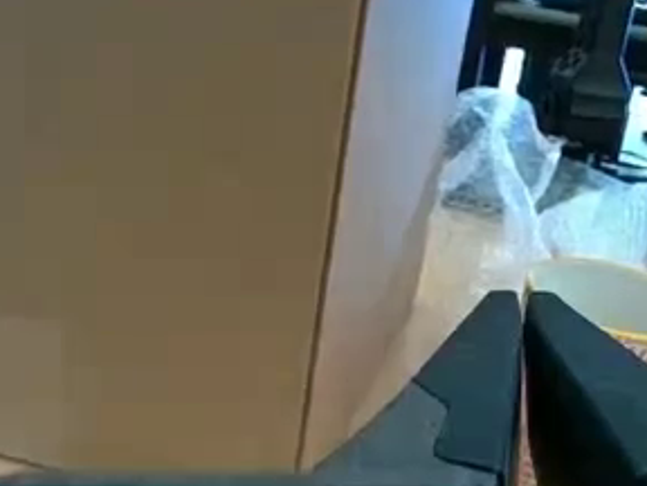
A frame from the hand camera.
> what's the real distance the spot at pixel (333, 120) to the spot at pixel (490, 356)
19.5 cm
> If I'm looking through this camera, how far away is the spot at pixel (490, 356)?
8.0 cm
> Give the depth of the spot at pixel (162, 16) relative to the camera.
26.9 cm
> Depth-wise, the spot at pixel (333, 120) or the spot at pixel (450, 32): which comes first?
the spot at pixel (333, 120)
